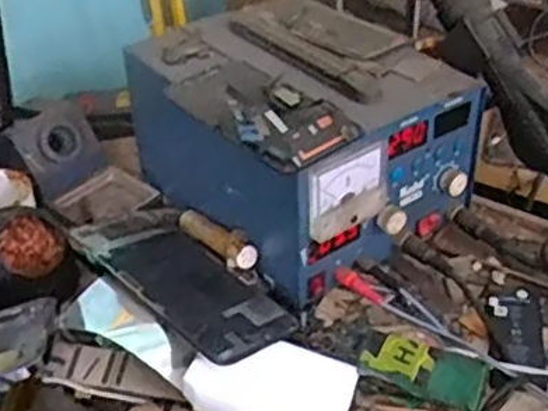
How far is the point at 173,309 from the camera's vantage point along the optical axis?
1.793 feet

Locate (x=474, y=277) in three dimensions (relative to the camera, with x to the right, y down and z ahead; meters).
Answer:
(0.155, 0.055, 0.605)

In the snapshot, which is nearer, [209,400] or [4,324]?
[209,400]

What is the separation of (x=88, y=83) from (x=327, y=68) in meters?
0.41

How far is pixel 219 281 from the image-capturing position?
574 millimetres

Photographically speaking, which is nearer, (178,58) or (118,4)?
(178,58)

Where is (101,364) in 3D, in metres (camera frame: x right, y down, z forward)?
(-0.111, 0.103, 0.538)

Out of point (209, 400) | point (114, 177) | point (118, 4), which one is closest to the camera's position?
point (209, 400)

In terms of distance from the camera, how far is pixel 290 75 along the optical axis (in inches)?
23.02

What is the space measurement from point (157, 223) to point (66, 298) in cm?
9.0

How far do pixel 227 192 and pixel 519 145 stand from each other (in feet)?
0.74

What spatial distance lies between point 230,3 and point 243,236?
403 millimetres

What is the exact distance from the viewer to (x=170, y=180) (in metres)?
0.66

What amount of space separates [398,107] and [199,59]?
0.537 ft

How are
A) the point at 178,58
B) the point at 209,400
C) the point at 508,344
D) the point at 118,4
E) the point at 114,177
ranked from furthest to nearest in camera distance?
the point at 118,4 > the point at 114,177 > the point at 178,58 > the point at 508,344 > the point at 209,400

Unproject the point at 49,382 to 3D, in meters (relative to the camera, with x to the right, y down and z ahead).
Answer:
(-0.141, 0.113, 0.529)

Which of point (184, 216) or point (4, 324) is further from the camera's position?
point (184, 216)

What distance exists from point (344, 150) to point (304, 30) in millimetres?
165

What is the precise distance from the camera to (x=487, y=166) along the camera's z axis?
77.1cm

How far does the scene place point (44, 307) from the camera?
54.3 cm

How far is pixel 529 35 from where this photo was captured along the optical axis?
37.53 inches

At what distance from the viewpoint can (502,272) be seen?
0.60 meters

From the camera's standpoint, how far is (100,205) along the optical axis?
0.70 meters
